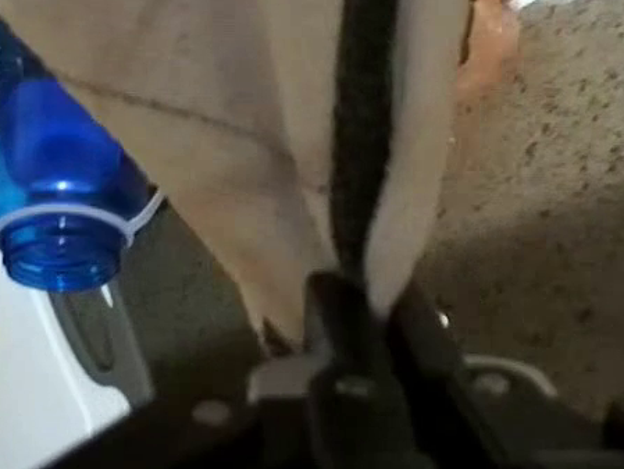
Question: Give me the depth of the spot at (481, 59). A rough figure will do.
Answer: 69 cm.

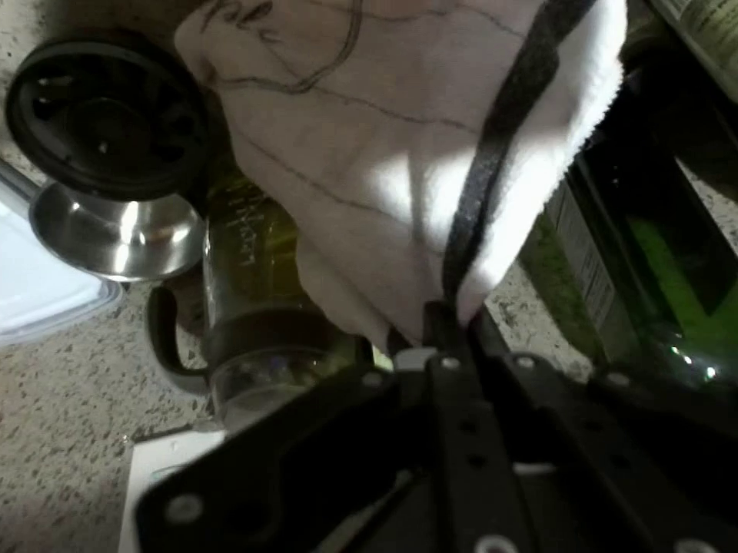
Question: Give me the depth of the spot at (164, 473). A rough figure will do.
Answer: 35 cm.

